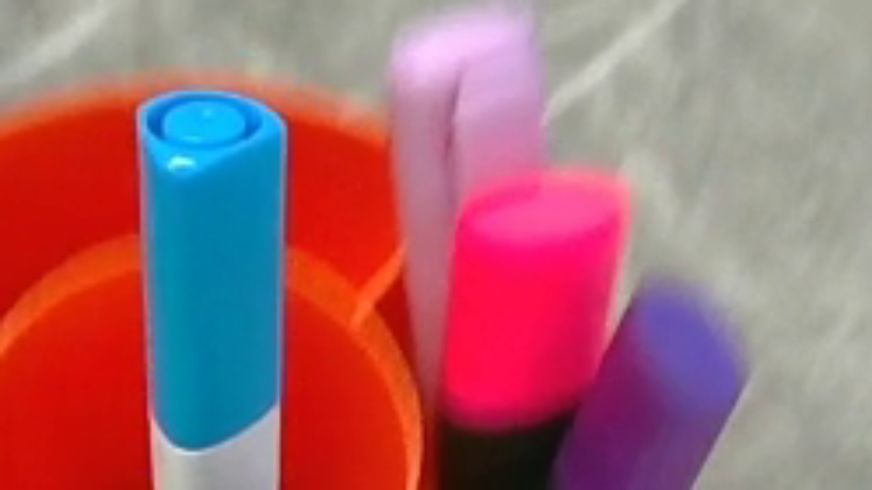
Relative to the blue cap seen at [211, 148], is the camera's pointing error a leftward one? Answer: no
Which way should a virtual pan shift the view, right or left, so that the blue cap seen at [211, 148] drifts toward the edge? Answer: right
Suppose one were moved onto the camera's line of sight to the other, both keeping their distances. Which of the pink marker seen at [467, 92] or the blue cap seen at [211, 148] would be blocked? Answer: the pink marker
